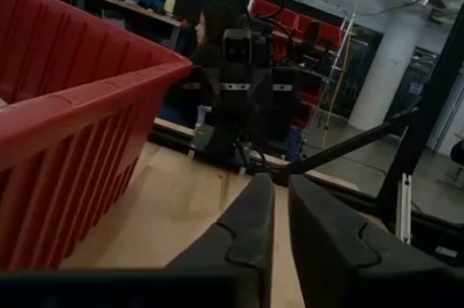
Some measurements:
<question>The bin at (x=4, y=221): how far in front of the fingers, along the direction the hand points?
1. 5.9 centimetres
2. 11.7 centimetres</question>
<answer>1. 5.9 centimetres</answer>
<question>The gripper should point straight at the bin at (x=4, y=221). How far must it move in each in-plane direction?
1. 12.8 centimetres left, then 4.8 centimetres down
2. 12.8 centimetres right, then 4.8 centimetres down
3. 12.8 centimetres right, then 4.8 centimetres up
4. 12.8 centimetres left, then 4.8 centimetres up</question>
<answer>1. 12.8 centimetres left, then 4.8 centimetres down</answer>
